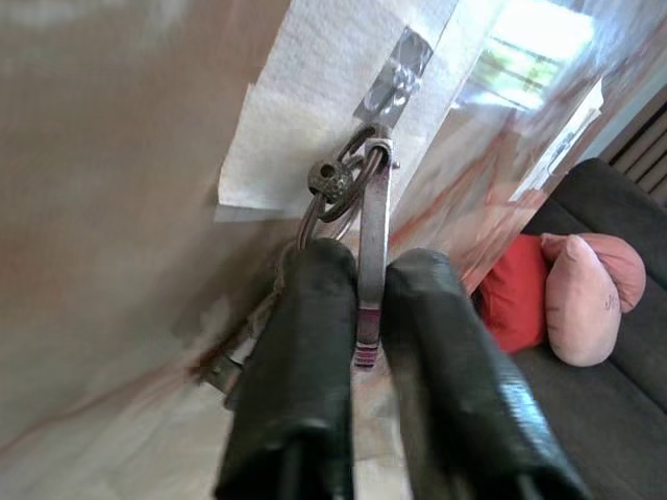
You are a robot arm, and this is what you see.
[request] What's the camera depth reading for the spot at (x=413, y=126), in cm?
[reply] From the lens, the spot at (x=413, y=126) is about 14.5 centimetres away.
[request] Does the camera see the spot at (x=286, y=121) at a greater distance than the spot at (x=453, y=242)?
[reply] no
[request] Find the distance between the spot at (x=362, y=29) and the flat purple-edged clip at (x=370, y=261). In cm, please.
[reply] The distance separating the spot at (x=362, y=29) and the flat purple-edged clip at (x=370, y=261) is roughly 5.4 centimetres.
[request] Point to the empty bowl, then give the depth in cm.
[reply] I can't find the empty bowl in this picture.
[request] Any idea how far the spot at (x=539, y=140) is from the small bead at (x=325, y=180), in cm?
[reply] The 3D distance between the spot at (x=539, y=140) and the small bead at (x=325, y=180) comes to 26.0 centimetres.
